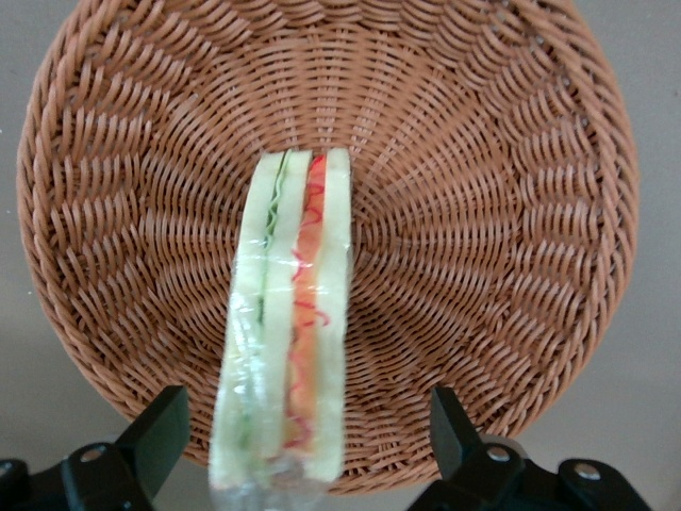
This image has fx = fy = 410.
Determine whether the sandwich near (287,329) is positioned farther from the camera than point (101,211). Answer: No
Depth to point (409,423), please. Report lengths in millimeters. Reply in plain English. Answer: Measured from the camera, point (409,423) is 254 mm away.
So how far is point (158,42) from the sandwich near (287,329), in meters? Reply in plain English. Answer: Taking depth into account, point (158,42) and the sandwich near (287,329) are 0.146 m apart.
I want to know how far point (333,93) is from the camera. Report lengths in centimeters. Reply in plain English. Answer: From the lens, point (333,93) is about 21.6 cm away.
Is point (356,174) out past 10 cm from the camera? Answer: Yes
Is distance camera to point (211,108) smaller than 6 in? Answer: No
